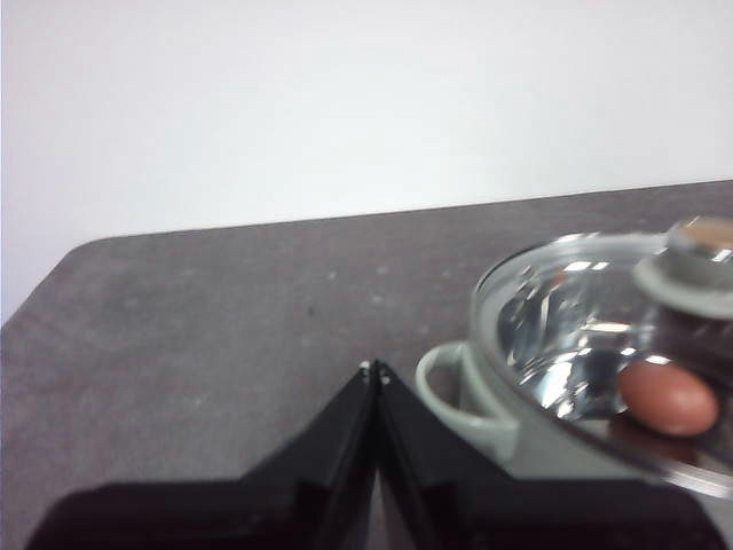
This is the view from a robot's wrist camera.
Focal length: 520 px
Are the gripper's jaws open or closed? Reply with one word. Closed
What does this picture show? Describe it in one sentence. A dark gripper points across a dark grey surface beside a pale-handled pot with a shiny metal interior, which holds a reddish-brown oval object, with a plain white wall behind.
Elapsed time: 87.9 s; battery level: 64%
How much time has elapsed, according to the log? The elapsed time is 87.9 s.
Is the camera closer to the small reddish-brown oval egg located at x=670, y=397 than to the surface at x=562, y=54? Yes
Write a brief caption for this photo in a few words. Gripper beside a shiny-lined pot
